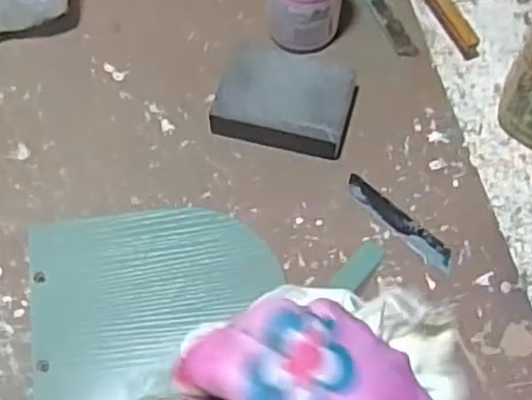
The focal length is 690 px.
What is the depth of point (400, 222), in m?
0.493
